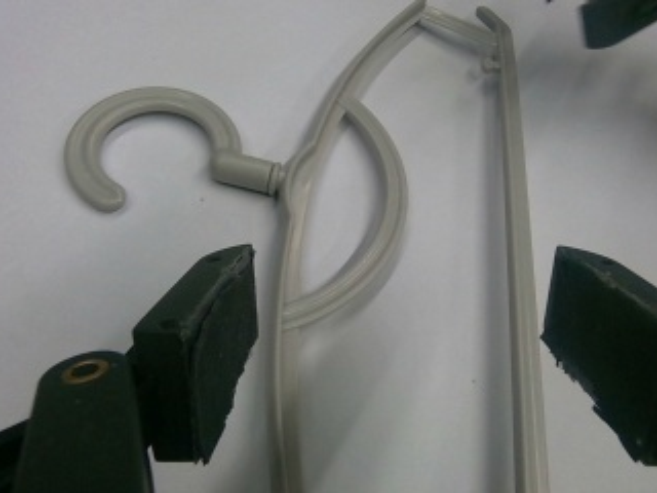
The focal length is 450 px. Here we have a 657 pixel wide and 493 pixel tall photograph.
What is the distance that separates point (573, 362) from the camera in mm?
87

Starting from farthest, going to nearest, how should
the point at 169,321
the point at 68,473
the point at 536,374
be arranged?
the point at 536,374
the point at 169,321
the point at 68,473

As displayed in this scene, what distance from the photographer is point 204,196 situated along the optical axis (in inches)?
7.34

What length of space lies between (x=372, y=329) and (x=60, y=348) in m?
0.104

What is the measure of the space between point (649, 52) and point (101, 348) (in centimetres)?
39.7

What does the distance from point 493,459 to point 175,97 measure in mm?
198

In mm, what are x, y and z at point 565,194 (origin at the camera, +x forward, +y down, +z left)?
(225, -28, -125)

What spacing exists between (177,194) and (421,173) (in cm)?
11.1

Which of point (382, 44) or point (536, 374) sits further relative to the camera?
point (382, 44)

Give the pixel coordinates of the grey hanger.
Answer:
[339, 206]

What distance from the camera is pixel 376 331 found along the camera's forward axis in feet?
0.553

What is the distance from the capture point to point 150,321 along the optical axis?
73 mm

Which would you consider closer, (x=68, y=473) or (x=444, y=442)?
(x=68, y=473)

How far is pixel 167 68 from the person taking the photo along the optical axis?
219mm

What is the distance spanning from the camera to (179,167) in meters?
0.192

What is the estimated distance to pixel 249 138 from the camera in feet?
0.677

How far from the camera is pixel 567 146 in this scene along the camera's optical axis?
24.5 cm

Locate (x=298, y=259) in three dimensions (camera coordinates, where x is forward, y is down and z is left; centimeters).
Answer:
(17.8, 0.5, 1.1)
